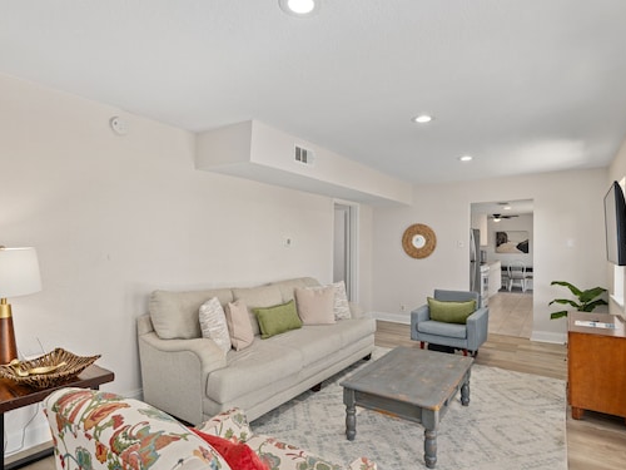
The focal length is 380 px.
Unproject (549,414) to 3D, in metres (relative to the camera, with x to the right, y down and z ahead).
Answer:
(1.88, 1.42, 2.92)

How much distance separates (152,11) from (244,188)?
2.38 meters

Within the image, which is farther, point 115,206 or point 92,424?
point 115,206

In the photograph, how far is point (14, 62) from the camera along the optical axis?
7.43ft

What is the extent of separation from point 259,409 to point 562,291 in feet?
14.9

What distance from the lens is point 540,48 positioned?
2.02 m

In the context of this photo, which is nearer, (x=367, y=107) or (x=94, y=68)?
(x=94, y=68)

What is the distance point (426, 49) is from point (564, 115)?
1.69 meters

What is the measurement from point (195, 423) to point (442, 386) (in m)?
1.67

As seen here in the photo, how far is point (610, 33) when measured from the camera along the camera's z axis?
6.18 ft

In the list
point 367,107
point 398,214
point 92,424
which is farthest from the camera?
point 398,214

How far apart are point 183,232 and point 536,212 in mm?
4734

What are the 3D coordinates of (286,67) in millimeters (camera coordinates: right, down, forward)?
(-158, -987, 2263)

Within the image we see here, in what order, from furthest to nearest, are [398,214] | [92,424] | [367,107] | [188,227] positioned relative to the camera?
[398,214] > [188,227] > [367,107] > [92,424]

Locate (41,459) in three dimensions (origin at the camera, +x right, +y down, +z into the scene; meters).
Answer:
(-1.69, 1.40, 2.34)

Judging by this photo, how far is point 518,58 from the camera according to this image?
2127 millimetres

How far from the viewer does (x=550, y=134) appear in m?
3.49

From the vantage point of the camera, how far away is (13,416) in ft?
7.95

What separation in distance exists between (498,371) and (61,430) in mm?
3996

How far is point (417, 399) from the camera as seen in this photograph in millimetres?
2275

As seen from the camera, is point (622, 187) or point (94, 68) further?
point (622, 187)

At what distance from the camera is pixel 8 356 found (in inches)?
81.8

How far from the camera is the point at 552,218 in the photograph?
5.19 meters
